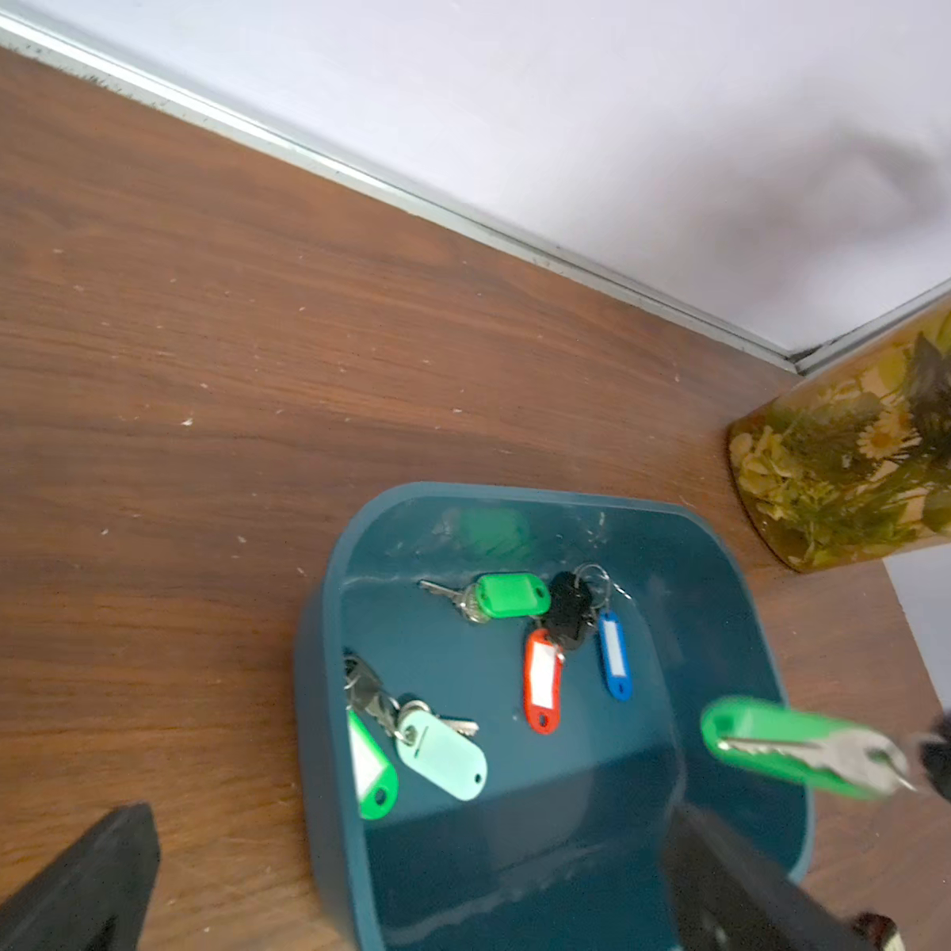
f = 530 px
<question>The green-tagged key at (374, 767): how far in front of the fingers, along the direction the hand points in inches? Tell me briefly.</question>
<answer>3.4 inches or so.</answer>
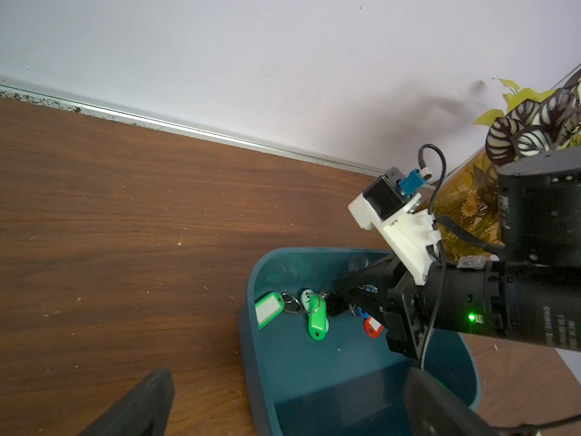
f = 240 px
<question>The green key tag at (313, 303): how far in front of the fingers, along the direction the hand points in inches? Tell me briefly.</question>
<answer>6.0 inches or so.</answer>
